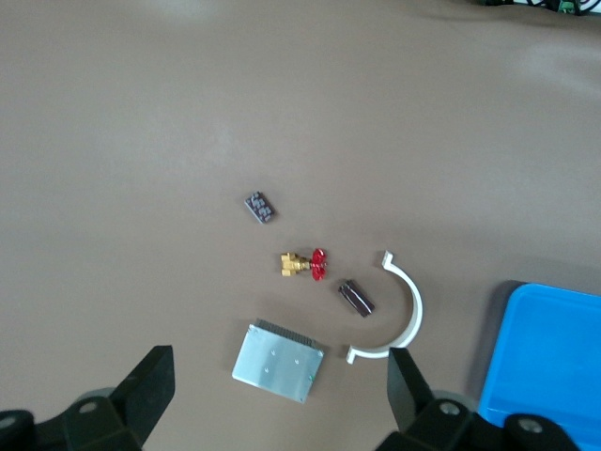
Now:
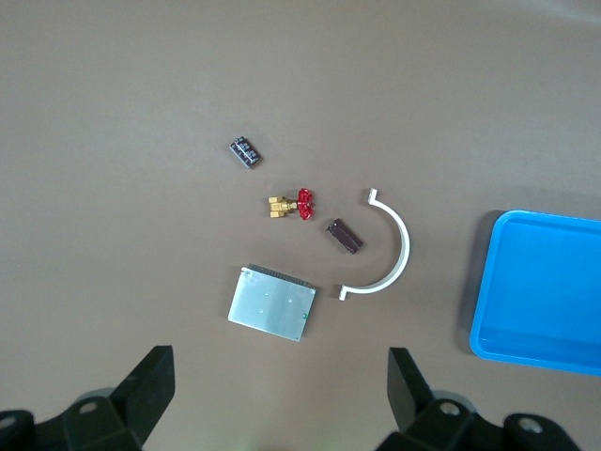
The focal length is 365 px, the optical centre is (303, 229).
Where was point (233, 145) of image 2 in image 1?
[248, 200]
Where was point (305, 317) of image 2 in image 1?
[311, 379]
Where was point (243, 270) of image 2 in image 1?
[251, 327]
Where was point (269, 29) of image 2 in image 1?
[293, 85]
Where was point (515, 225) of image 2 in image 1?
[531, 298]
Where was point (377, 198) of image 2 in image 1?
[392, 262]
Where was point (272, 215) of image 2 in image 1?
[284, 273]
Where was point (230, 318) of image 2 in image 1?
[234, 375]
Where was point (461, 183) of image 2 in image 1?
[478, 251]
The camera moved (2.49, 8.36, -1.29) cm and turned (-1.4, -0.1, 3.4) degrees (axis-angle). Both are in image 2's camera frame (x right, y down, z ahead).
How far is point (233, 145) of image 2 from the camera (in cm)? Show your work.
Match in image 1: (248, 200)
Lens distortion: small
With the camera's turn undone = (248, 200) rotated by (1.4, 0.1, -3.4) degrees = (247, 194)
Shift in y = 194 - 145 = 49 px
Pixels from centre = 194 - 229 = -35 px
Depth = (focal length * move down - pixels from centre * move ahead) / shift = (365 * 8.36 - (-35) * (-1.29)) / 49 = (3051.4 - 45.15) / 49 = 3006.25 / 49 = 61.4 cm
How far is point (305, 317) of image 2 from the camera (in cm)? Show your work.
Match in image 1: (311, 379)
Lens distortion: small
With the camera's turn undone = (311, 379) rotated by (1.4, 0.1, -3.4) degrees = (320, 368)
Shift in y = 368 - 317 = 51 px
Pixels from centre = 368 - 229 = 139 px
Depth = (focal length * move down - pixels from centre * move ahead) / shift = (365 * 8.36 - 139 * (-1.29)) / 51 = (3051.4 - (-179.31)) / 51 = 3230.71 / 51 = 63.3 cm
